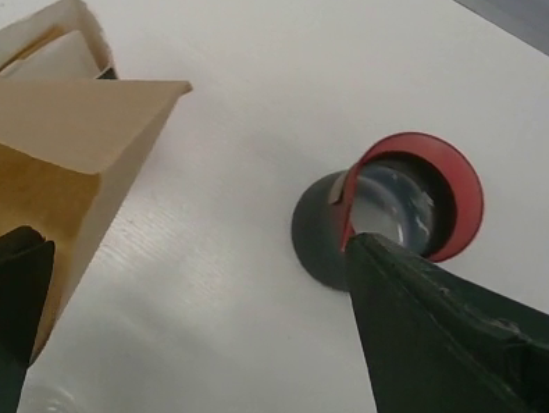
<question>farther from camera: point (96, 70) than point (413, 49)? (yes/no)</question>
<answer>no</answer>
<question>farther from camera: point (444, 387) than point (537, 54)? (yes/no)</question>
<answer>no</answer>
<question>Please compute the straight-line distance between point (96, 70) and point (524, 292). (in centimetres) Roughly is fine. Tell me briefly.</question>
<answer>About 35 centimetres, straight-line.</answer>
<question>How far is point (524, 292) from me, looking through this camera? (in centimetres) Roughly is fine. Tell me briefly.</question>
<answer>Its depth is about 44 centimetres.</answer>
